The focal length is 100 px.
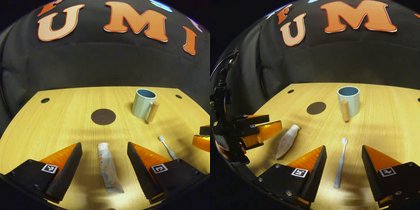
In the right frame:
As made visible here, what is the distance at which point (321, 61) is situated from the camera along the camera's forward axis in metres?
0.540

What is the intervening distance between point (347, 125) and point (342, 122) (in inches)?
0.75

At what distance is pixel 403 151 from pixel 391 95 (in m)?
0.294

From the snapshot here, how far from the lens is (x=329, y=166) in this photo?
17.1 cm

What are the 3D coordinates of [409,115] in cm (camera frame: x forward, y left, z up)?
(19.7, -32.2, -3.9)

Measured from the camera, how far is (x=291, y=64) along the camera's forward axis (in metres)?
0.700

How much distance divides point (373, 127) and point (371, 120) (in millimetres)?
34

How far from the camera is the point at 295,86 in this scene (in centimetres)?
65.6

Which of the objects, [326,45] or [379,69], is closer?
[379,69]

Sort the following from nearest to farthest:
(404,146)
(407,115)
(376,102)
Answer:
(404,146), (407,115), (376,102)

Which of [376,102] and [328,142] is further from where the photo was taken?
[376,102]

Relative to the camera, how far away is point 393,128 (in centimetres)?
19.0

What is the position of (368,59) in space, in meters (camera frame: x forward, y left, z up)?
(0.381, -0.258, 0.279)

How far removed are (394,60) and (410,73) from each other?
12.7cm

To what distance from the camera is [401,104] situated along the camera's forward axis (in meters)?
0.250

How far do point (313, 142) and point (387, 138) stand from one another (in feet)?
0.673

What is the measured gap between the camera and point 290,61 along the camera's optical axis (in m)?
0.680

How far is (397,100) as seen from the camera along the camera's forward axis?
0.278 m

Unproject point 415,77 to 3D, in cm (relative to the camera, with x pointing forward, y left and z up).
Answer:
(25.6, -52.3, 18.9)

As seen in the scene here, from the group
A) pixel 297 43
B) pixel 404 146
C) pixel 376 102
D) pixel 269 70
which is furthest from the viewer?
pixel 269 70

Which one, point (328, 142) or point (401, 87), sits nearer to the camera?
point (328, 142)

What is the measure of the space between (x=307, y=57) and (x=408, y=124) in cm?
69.4

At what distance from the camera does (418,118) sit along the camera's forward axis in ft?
0.542
